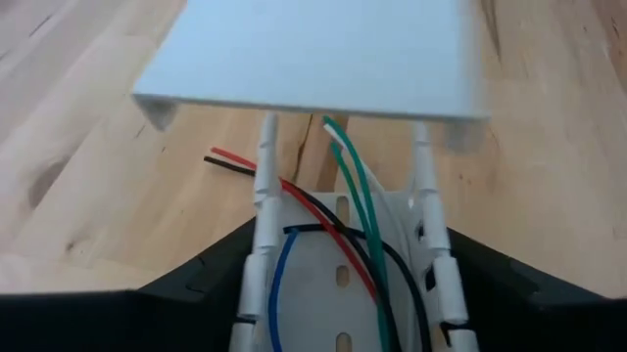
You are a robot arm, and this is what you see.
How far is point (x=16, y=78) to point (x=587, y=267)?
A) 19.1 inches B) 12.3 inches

B

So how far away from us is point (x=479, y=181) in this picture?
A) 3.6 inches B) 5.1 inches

B

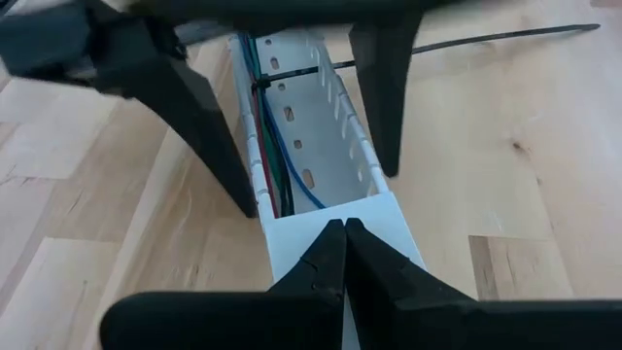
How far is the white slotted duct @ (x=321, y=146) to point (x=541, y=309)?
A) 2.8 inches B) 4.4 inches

B

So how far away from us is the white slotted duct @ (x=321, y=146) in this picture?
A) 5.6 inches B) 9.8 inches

A

